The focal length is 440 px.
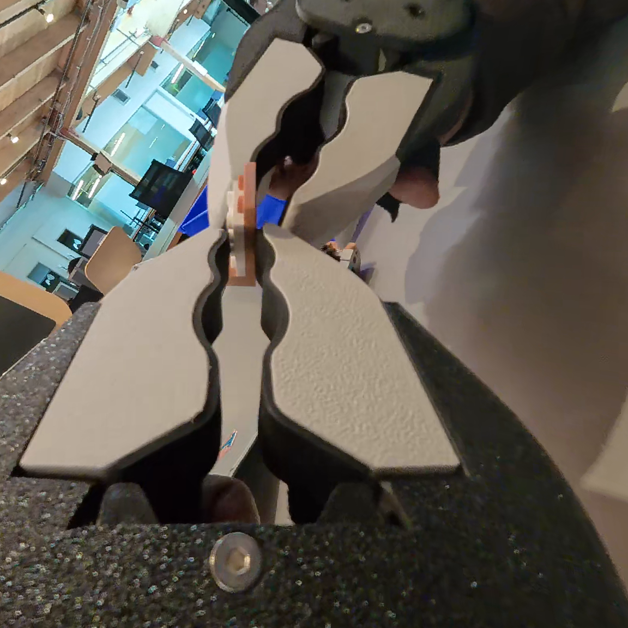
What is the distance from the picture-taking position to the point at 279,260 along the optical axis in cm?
10.8

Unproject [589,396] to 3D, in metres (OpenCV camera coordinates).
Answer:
(0.097, 0.027, 0.186)

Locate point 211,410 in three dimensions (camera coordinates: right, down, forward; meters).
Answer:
(-0.017, 0.015, 0.072)

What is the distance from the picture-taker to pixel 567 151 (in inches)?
10.12

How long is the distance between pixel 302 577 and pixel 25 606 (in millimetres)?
30

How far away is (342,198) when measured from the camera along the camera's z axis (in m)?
0.145

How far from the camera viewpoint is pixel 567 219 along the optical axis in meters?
0.233

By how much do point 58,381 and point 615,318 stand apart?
199 millimetres

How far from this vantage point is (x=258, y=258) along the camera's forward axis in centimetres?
11.7

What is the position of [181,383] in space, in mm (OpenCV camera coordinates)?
(-24, 12, 76)

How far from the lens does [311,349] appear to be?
0.282 feet

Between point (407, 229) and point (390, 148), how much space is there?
0.630 feet

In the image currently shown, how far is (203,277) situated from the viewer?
10.0 cm

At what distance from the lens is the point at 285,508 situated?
27.8 cm

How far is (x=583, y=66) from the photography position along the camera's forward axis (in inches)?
11.13
